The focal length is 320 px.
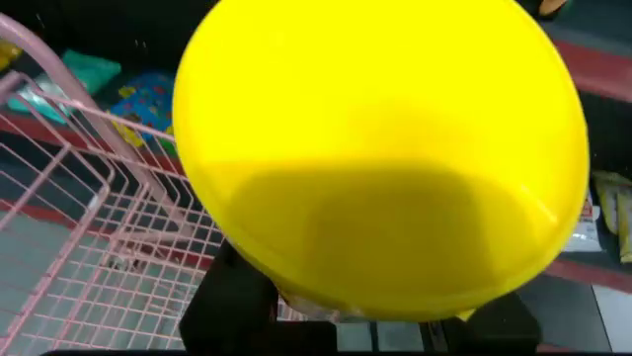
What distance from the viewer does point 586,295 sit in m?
1.11

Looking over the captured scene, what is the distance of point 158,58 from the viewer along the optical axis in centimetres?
81.2

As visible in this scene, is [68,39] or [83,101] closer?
[83,101]

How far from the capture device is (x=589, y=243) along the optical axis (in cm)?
70.6

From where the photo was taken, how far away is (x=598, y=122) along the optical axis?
76.9cm

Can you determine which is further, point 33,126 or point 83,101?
point 33,126

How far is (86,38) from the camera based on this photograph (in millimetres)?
794

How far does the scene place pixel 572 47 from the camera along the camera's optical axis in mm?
342

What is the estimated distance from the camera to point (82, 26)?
771mm

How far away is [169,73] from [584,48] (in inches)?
31.09

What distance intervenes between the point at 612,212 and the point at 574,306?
0.49 meters

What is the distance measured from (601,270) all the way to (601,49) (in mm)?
587

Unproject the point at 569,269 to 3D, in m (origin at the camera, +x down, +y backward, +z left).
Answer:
(0.191, -0.710, -0.560)

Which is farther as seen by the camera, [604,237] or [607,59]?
[604,237]

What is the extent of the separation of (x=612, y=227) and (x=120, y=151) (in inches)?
41.07

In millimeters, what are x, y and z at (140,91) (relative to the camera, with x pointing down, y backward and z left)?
(-204, -718, 391)

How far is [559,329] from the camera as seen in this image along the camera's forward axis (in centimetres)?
103.4

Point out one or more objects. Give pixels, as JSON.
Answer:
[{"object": "yellow lid", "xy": [380, 148]}]
